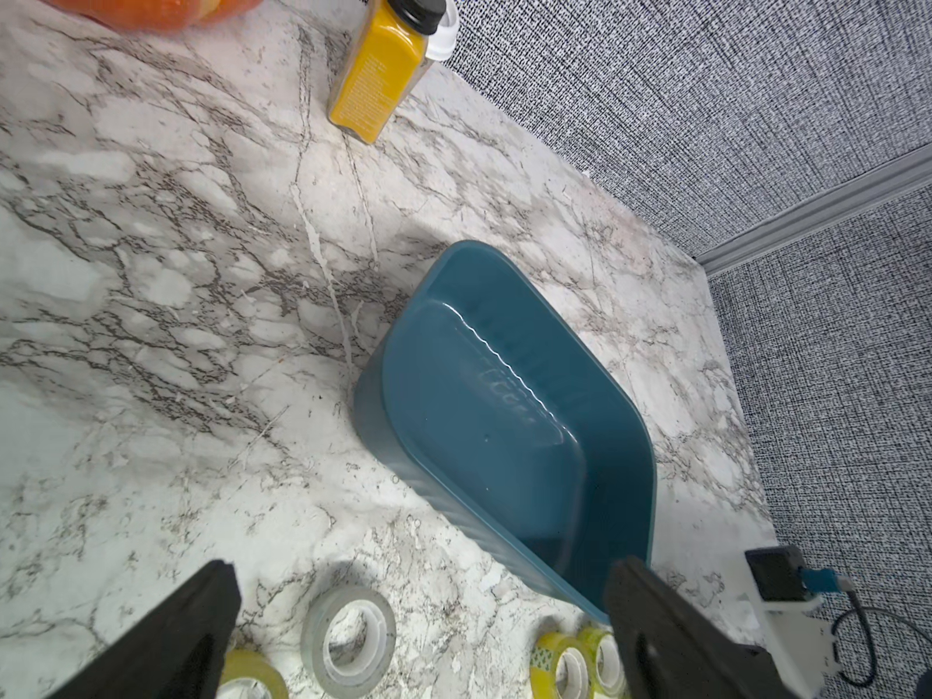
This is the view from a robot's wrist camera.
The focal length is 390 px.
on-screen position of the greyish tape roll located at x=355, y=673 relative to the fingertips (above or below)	below
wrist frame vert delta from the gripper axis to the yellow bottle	up 5.6 inches
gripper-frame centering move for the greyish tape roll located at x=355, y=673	left 1.2 inches and down 5.3 inches
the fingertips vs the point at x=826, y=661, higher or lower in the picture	higher
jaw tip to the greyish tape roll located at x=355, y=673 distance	5.7 inches
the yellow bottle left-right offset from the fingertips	left 0.7 inches
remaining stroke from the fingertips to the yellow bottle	9.9 inches
